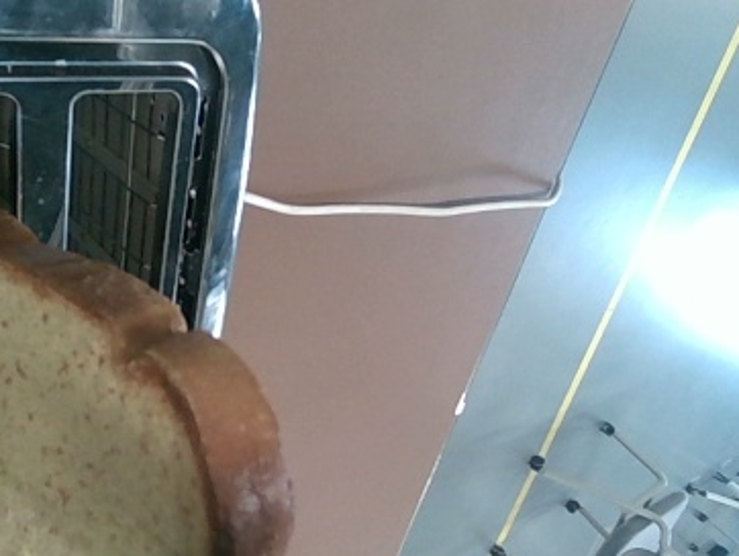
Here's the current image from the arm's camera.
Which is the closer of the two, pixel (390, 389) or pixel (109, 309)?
pixel (109, 309)

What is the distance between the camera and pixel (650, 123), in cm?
241.6 cm

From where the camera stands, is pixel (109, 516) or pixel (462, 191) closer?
pixel (109, 516)

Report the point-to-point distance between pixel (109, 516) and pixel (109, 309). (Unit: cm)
4.6 cm

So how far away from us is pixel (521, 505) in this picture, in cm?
318.5 cm

